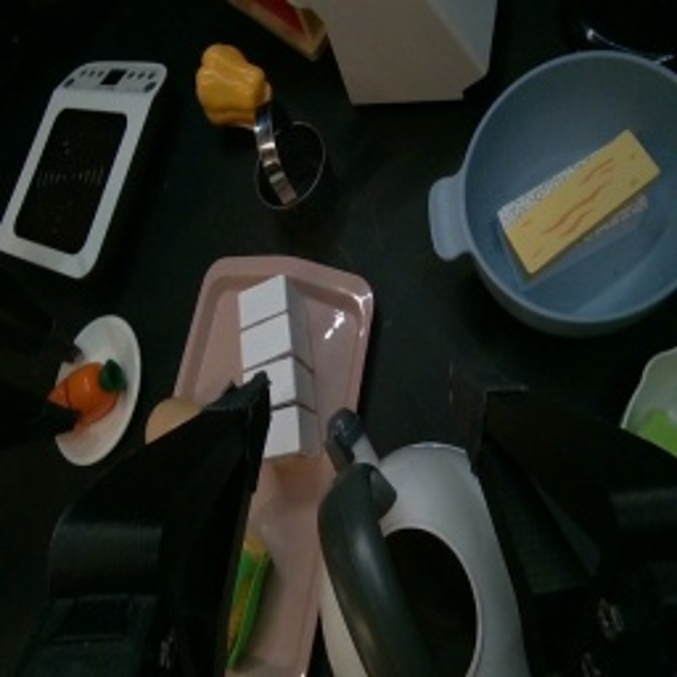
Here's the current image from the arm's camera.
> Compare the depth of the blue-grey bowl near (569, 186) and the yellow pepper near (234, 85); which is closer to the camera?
The blue-grey bowl is closest.
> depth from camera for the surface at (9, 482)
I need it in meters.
The depth is 0.394 m.
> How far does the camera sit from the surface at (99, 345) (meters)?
Estimated at 0.390 m.
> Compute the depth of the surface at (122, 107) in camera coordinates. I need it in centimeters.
Somewhere near 42.1 cm.
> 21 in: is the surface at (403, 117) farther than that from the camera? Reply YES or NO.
NO
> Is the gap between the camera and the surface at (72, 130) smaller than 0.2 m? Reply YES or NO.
NO
